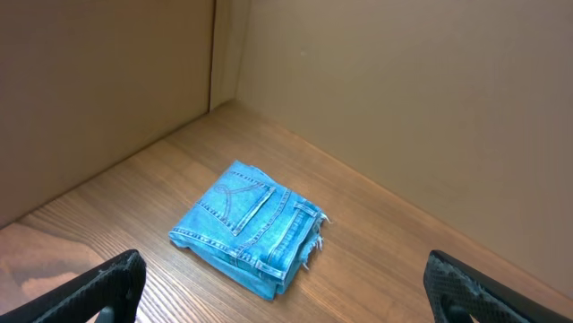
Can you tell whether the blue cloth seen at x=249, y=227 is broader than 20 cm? yes
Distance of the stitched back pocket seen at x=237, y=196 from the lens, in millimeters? about 591 mm
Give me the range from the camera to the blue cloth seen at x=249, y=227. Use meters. about 0.551 m
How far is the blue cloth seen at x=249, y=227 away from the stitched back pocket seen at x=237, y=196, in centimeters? about 7.4 cm
